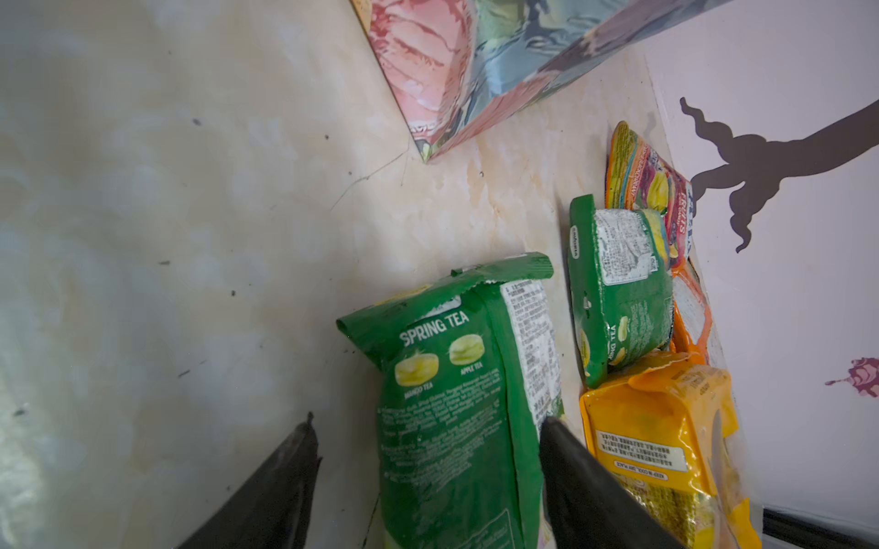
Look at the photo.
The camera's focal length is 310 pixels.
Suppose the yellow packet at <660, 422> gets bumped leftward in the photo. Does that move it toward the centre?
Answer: Yes
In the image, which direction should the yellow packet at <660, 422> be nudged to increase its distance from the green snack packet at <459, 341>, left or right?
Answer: Right
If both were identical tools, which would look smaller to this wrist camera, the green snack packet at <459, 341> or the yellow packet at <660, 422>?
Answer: The yellow packet
